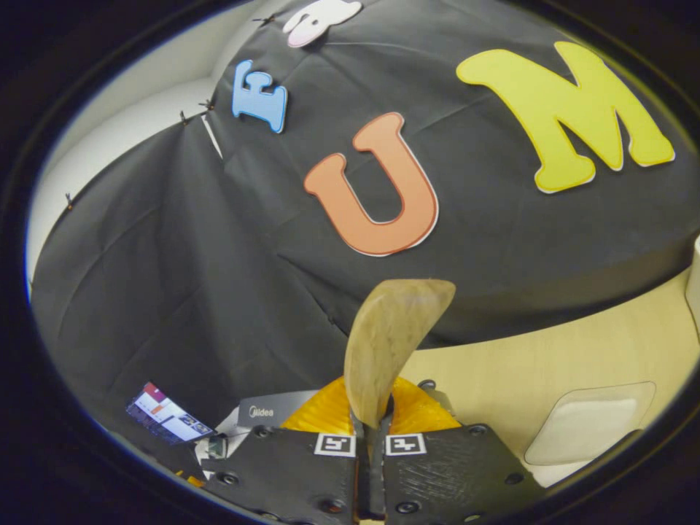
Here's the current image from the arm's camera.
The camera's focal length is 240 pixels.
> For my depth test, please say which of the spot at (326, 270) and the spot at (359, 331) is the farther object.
The more distant is the spot at (326, 270).
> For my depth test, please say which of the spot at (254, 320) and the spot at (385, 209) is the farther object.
The more distant is the spot at (254, 320).
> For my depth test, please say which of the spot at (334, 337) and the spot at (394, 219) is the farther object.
The more distant is the spot at (334, 337).
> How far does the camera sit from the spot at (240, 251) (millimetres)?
815 millimetres.
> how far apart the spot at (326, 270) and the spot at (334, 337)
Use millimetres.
Around 314 millimetres, point to point.
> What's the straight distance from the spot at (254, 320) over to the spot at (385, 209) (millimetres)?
634 millimetres
